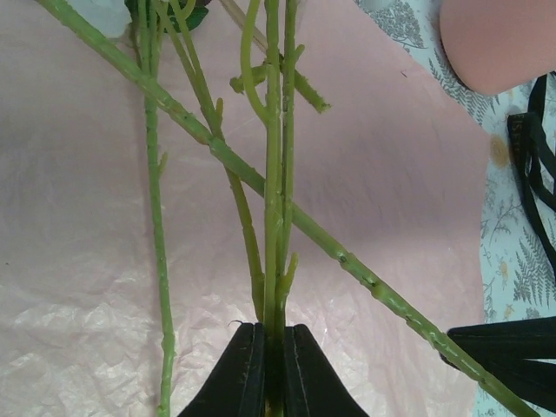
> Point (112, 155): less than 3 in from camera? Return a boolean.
false
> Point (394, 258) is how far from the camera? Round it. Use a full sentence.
From where the picture was taken, point (394, 258) is about 12 in away.
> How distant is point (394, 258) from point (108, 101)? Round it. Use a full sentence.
The distance separating point (108, 101) and point (394, 258) is roughly 9 in.
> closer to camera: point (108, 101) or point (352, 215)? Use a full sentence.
Between point (352, 215) and point (108, 101), the nearer to the camera turns out to be point (108, 101).
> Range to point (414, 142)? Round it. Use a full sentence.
Along the camera's viewing axis, point (414, 142) is 13 in out.
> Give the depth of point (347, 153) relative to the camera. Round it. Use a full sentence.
The camera sees point (347, 153) at a depth of 11 in.
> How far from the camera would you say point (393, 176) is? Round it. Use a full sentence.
The distance between the lens and point (393, 176) is 12 in.
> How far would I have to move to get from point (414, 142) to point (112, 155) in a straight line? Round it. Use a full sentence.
The direct distance between point (414, 142) and point (112, 155) works out to 10 in.
